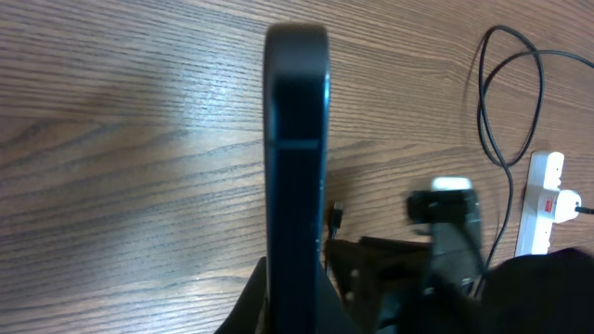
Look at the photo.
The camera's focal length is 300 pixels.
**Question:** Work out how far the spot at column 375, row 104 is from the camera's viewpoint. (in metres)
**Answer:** 0.32 m

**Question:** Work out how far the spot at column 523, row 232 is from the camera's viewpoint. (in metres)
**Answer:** 0.50 m

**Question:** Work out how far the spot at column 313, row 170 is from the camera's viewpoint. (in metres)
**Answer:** 0.05 m

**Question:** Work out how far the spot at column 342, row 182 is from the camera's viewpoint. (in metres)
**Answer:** 0.31 m

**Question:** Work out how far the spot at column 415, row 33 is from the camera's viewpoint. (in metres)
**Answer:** 0.33 m

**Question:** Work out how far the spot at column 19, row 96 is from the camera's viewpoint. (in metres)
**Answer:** 0.18 m

